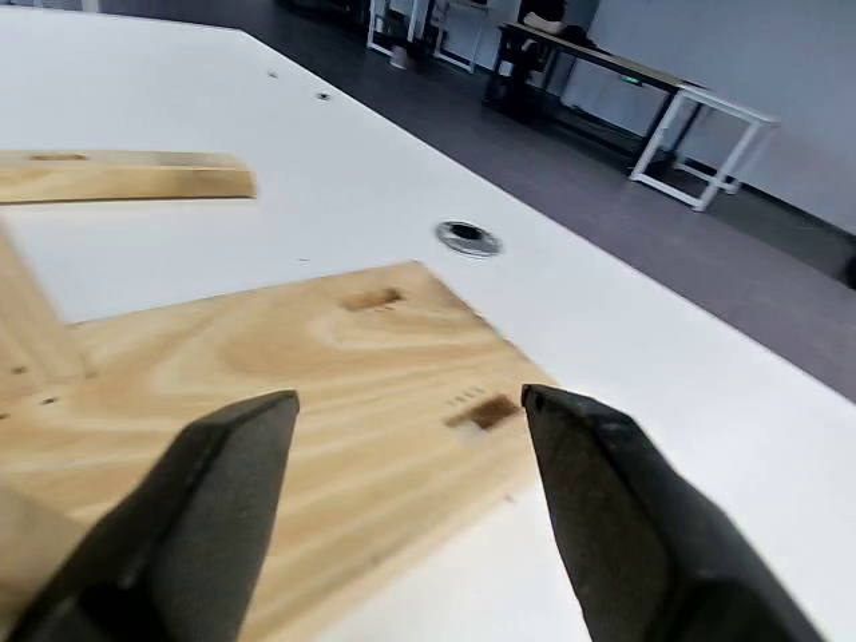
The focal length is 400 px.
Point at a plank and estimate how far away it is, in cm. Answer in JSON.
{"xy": [34, 177], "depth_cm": 24.2}
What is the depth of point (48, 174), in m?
0.245
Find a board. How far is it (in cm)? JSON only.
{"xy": [411, 442], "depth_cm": 17.4}
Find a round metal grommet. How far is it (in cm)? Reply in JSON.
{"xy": [468, 240], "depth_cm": 34.3}
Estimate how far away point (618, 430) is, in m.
0.069
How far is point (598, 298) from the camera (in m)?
0.330
